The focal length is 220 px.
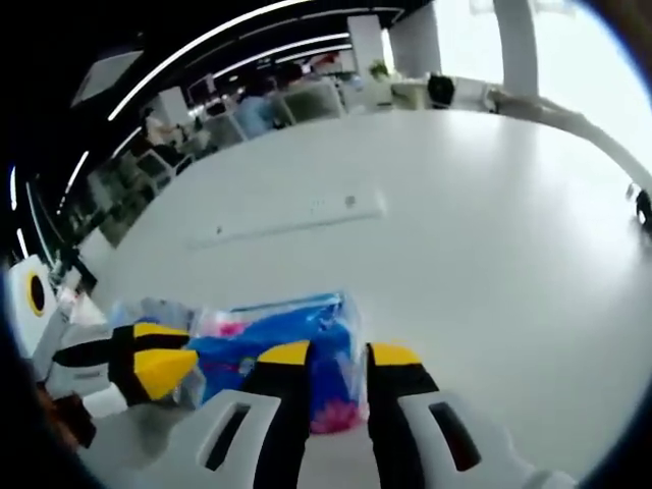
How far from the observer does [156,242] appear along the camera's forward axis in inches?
13.20

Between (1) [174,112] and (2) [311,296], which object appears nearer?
(2) [311,296]

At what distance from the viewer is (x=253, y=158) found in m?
0.521

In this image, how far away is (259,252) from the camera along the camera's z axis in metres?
0.244

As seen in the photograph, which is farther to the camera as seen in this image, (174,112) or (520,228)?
(174,112)

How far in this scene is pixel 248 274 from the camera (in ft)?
0.729

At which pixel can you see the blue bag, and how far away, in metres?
(290,324), 0.143 metres

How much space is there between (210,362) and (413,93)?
4027 mm

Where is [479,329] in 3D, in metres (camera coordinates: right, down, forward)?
(0.112, 0.064, 0.133)

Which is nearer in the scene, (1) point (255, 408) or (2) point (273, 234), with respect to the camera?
(1) point (255, 408)

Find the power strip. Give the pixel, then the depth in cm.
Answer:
(295,214), 28.2 cm

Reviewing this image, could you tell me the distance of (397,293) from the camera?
0.173m

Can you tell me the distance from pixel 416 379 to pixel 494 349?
0.353ft

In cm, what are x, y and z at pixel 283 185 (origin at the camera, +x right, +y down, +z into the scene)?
(-8.8, -10.5, 34.9)

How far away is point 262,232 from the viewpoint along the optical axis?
26.9 centimetres

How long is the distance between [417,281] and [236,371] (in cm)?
16.4

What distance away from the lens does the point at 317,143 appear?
19.09 inches

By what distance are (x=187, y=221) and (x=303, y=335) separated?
36.7cm

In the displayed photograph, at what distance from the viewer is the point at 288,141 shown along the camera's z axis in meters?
0.561
